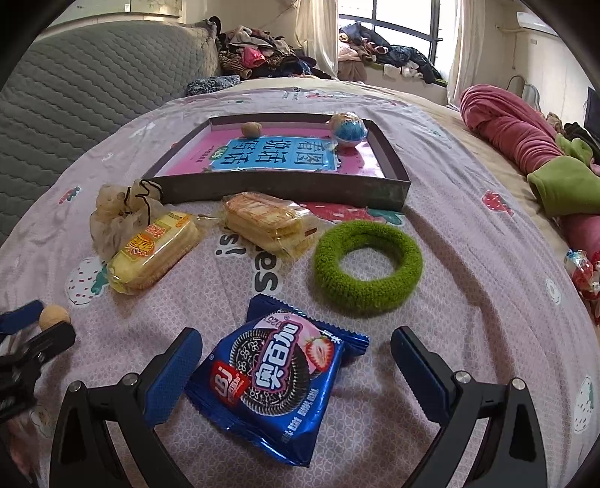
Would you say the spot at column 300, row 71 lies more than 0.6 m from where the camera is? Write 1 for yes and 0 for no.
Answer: 1
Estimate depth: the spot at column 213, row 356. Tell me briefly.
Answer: The spot at column 213, row 356 sits about 0.094 m away.
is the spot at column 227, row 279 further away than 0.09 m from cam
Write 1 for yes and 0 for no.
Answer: 1
